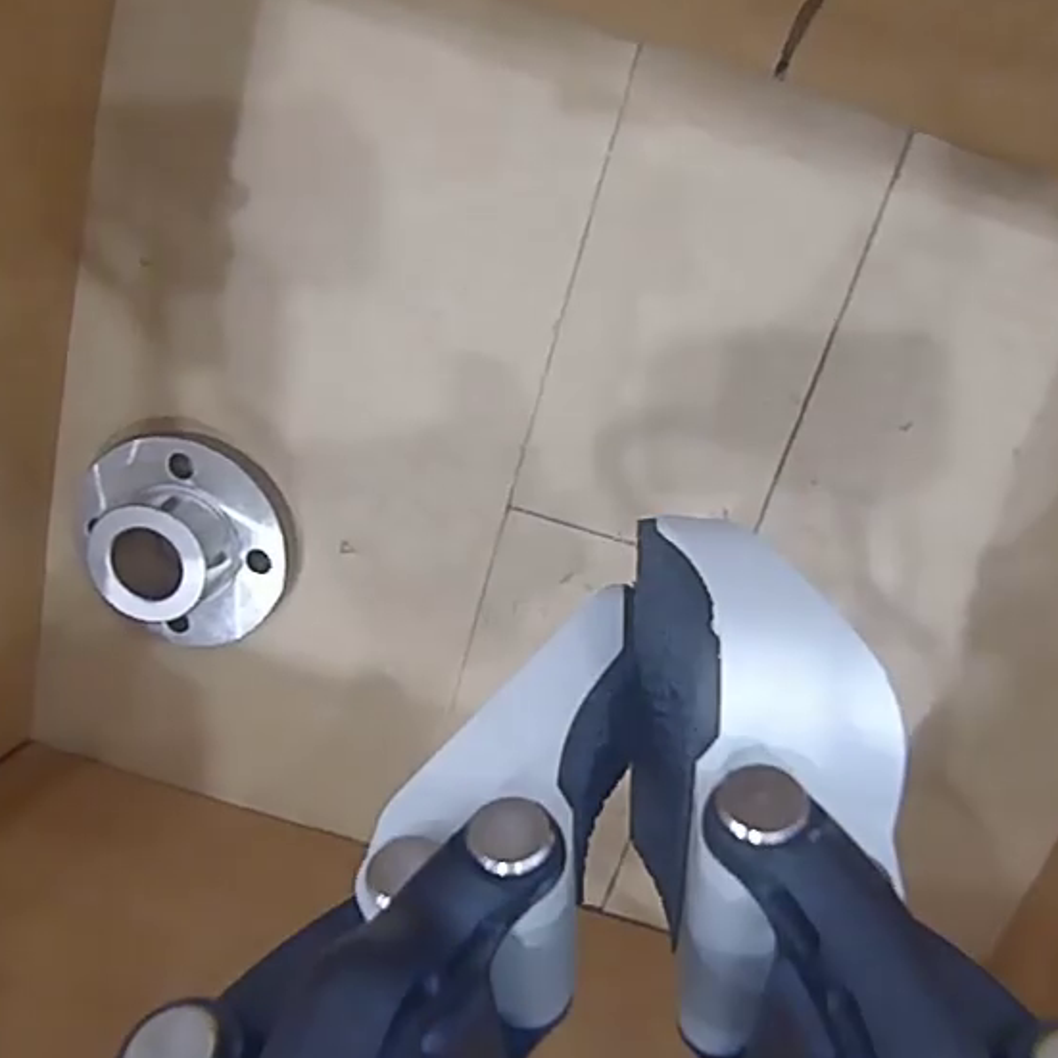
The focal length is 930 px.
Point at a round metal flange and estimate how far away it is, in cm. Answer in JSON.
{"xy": [183, 525], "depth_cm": 22.4}
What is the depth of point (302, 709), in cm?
25.8
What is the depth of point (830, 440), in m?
0.228
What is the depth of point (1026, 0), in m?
0.112
